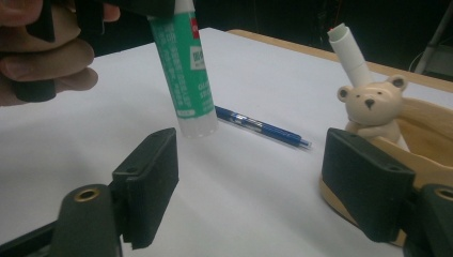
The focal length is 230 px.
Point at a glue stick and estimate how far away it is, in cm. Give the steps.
Pixel: (184, 70)
Opposite edges: (172, 17), (196, 135)
Apparent size = √((196 - 172)² + (135 - 17)²) = 120 px
Real size ≈ 6.6 cm
Depth = focal length × real size / apparent size = 230 × 6.6 / 120 = 12.7 cm
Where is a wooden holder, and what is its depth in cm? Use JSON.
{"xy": [422, 139], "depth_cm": 16.9}
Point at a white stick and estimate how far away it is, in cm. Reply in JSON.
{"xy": [347, 48], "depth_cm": 14.4}
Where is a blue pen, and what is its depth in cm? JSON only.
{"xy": [262, 129], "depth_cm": 25.5}
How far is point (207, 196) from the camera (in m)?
0.20
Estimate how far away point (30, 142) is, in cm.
25.1
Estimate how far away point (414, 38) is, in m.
1.37
